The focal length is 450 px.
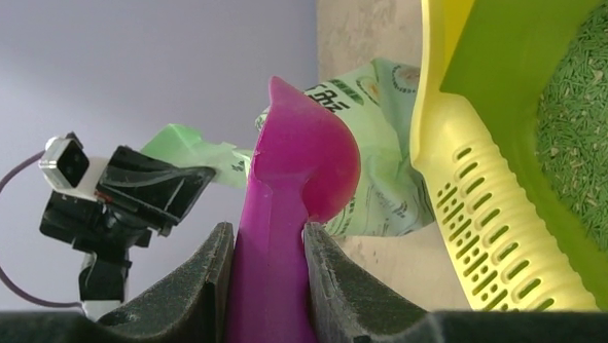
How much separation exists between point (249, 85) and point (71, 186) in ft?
1.924

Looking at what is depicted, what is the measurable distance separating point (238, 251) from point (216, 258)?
0.074 feet

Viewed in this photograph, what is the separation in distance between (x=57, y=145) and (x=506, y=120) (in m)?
0.428

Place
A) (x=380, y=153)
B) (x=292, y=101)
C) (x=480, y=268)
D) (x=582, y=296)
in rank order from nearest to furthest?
(x=292, y=101), (x=582, y=296), (x=480, y=268), (x=380, y=153)

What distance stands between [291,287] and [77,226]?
1.598 feet

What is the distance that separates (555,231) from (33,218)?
90.1cm

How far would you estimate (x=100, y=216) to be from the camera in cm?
51.9

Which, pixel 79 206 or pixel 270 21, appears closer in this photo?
pixel 79 206

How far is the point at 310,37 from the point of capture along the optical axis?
40.26 inches

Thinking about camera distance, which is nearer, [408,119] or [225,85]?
[408,119]

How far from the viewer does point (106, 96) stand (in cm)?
92.5

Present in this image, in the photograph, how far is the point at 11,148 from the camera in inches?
34.57

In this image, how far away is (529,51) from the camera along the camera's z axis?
12.74 inches

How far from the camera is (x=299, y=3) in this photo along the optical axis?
1.019 m

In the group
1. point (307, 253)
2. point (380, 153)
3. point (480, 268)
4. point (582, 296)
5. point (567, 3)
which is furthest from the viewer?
point (380, 153)

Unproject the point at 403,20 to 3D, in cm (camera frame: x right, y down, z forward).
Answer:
(12.4, -19.0, 57.2)

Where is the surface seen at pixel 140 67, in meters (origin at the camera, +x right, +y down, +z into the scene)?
(-0.353, -0.224, 0.941)

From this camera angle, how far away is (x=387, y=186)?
357mm

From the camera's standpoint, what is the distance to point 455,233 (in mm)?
303

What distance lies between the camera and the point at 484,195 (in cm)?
28.4

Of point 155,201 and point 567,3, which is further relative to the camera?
point 155,201

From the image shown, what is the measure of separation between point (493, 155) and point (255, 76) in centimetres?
77.2

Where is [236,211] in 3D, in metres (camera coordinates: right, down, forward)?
(-0.153, 0.089, 0.991)
